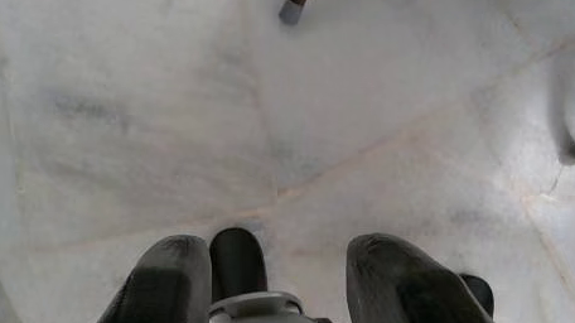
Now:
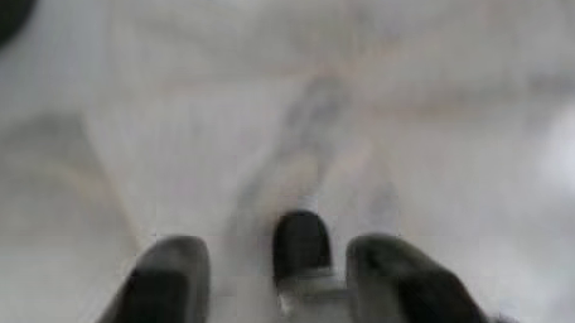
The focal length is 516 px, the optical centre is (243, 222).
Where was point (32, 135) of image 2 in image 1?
out of view
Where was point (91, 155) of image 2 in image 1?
[9, 314]
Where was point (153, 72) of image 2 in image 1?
[67, 223]
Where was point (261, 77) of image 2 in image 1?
[181, 223]
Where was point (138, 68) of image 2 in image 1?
[51, 219]
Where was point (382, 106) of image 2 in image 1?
[305, 246]
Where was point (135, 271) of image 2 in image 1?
on the gripper
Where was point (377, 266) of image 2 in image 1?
on the gripper
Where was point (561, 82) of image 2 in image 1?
[481, 209]
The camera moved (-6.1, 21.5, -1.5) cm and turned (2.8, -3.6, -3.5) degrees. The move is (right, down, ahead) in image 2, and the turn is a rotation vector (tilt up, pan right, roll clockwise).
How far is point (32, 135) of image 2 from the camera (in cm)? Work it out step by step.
Match in image 1: out of view, so can't triangulate
Estimated depth ≈ 67.4 cm
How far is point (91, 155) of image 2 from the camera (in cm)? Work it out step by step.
Match in image 1: (9, 314)
Lens distortion: small
Corrected for the turn = (9, 314) rotated by (-2.8, 3.6, 3.5) degrees = (39, 324)
Disparity in y = 324 − 155 = 169 px
Pixels from centre = 324 − 222 = 102 px
Depth = (focal length × move down − pixels from centre × move ahead) ÷ disparity = (516 × 21.5 − 102 × (-1.5)) ÷ 169 = (11094 − (-153)) ÷ 169 = 11247 ÷ 169 = 66.6 cm
